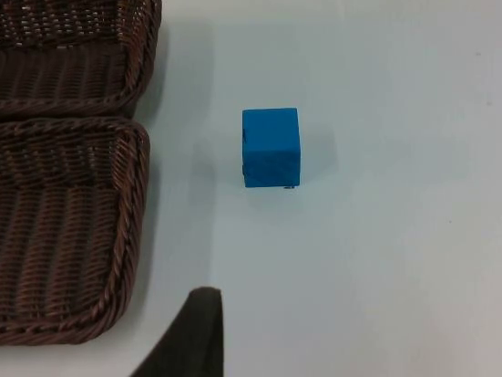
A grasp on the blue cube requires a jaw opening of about 0.047 m.
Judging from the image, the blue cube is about 0.067 m long.
